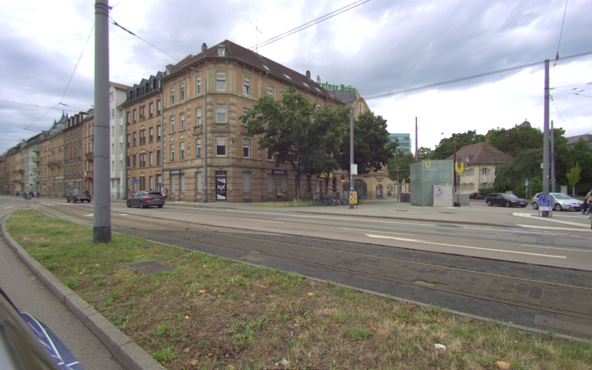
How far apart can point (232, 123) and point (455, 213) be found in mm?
23530

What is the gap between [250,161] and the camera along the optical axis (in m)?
35.5

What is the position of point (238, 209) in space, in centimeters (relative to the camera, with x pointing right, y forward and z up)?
(-446, 2603, -208)

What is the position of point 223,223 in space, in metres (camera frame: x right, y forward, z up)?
(-3.17, 14.37, -1.80)

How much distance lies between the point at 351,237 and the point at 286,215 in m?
9.74

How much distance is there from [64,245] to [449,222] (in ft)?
51.0

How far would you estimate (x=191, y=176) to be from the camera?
35.6 m

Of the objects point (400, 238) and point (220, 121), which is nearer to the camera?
point (400, 238)

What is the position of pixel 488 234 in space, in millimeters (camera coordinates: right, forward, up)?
(6784, 10591, -1693)

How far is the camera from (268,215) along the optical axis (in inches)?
755

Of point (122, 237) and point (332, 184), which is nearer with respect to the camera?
point (122, 237)

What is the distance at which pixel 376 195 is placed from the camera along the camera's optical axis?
2302 inches

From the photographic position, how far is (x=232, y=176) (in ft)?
110

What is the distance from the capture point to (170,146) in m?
39.3

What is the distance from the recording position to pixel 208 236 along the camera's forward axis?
9.99m

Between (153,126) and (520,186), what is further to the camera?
(520,186)

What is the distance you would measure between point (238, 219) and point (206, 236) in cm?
662

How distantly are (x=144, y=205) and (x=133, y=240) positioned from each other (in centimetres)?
1870

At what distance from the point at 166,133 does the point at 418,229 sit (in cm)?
3575

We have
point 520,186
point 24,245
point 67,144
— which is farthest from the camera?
point 67,144

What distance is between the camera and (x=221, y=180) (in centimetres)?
3364

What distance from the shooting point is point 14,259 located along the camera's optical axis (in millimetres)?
6678

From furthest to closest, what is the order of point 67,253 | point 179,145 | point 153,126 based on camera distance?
point 153,126 > point 179,145 > point 67,253
